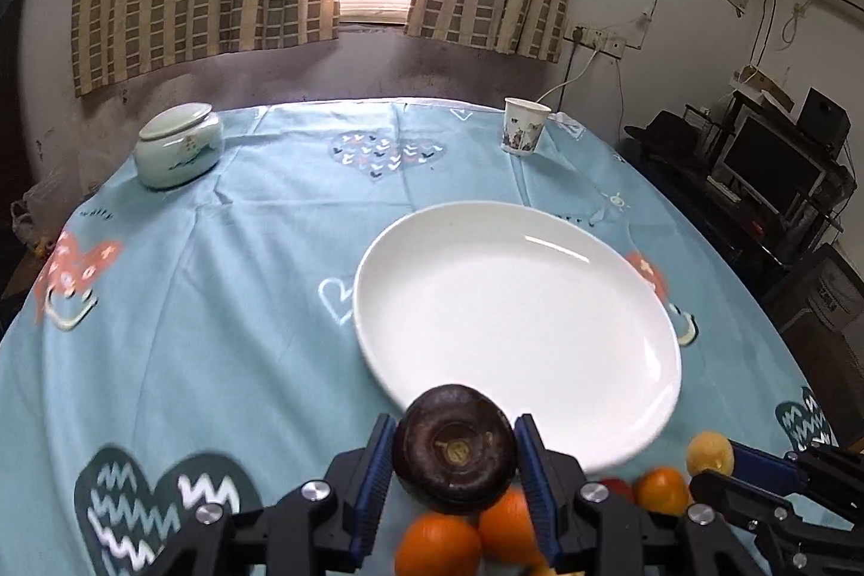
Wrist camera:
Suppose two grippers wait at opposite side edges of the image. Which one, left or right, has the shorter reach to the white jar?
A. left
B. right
A. left

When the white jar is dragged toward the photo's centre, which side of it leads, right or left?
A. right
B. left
A. right

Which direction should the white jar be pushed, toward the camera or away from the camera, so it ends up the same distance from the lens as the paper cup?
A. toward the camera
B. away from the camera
B. away from the camera

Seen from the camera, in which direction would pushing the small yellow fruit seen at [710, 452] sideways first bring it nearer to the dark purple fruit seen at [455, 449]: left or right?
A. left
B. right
A. left

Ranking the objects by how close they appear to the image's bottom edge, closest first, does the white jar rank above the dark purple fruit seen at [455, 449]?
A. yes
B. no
B. no

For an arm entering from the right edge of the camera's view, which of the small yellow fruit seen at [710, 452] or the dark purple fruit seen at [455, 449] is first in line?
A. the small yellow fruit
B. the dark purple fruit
A. the small yellow fruit

